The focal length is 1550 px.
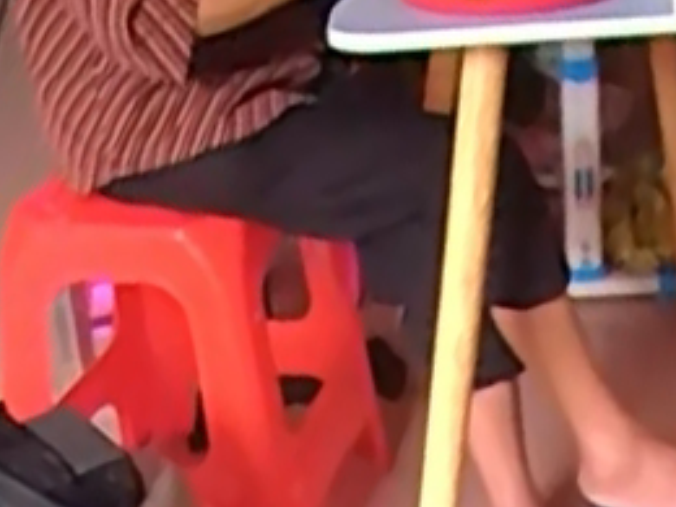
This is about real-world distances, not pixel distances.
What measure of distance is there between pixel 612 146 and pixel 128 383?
98.1 centimetres

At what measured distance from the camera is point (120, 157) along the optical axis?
1.595 meters

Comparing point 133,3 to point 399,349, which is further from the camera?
point 399,349

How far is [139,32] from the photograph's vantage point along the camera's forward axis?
1.441 metres

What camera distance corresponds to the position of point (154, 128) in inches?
60.73

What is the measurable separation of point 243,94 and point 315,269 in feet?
1.494

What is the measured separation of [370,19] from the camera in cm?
132.9

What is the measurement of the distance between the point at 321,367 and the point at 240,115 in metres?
0.557

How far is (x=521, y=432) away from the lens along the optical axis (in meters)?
1.774

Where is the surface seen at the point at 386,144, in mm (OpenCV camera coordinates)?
(50, -114, 1612)

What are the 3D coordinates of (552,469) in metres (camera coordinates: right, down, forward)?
(0.249, 0.251, 1.790)

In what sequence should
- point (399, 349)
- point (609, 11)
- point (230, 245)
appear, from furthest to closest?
point (399, 349)
point (230, 245)
point (609, 11)

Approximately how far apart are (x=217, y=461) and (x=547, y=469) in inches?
15.02

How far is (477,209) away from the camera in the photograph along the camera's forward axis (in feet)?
4.751

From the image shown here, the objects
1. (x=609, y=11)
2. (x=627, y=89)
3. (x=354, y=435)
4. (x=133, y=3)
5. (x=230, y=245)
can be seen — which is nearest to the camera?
(x=609, y=11)

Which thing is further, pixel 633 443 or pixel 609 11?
pixel 633 443

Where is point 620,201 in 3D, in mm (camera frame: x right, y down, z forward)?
(476, -87, 2581)

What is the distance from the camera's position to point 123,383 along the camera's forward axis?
81.99 inches

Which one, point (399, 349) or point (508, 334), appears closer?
point (508, 334)

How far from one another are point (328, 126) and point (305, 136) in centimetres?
3.9

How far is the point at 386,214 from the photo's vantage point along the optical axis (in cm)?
162.0

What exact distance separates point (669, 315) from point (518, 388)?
76.8 cm

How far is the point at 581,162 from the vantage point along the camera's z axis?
2.404 metres
